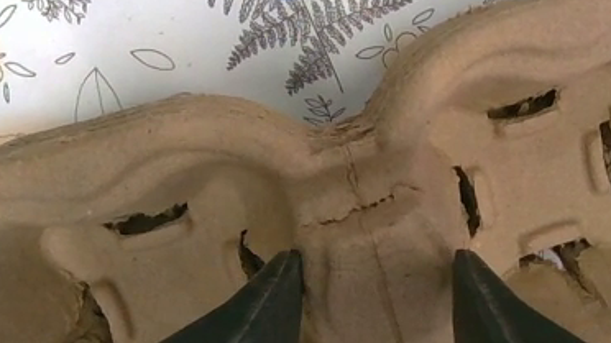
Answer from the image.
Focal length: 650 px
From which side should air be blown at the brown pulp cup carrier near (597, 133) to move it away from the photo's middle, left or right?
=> Left
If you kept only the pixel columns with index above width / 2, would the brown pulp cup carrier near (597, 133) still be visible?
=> Yes
